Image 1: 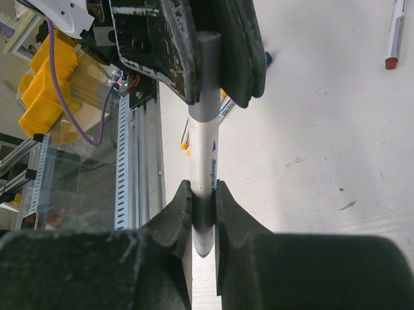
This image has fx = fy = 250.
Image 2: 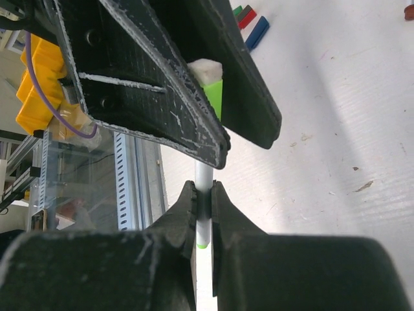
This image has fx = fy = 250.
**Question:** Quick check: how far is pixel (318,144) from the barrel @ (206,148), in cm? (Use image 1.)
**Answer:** A straight line from pixel (318,144) to the barrel @ (206,148) would be 20.4 cm long.

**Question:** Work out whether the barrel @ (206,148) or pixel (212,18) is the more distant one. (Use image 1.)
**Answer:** Checking the barrel @ (206,148) against pixel (212,18), the farther from the camera turns out to be the barrel @ (206,148).

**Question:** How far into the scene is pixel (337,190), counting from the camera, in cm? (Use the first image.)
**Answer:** The estimated depth of pixel (337,190) from the camera is 24.6 cm.

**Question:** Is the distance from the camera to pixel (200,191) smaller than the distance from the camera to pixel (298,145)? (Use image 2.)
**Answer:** Yes.

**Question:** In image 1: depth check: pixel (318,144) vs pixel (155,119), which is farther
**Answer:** Comparing how far pixel (318,144) and pixel (155,119) are from the camera, the farther is pixel (155,119).

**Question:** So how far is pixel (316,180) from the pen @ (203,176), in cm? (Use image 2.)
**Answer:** From pixel (316,180) to the pen @ (203,176) it is 14.8 cm.

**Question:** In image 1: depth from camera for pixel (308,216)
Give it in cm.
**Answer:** The distance between the lens and pixel (308,216) is 25.5 cm.

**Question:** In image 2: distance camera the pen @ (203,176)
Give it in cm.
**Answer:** The camera sees the pen @ (203,176) at a depth of 12.5 cm.

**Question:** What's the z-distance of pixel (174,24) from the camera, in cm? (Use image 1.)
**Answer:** From where the picture was taken, pixel (174,24) is about 7.2 cm away.

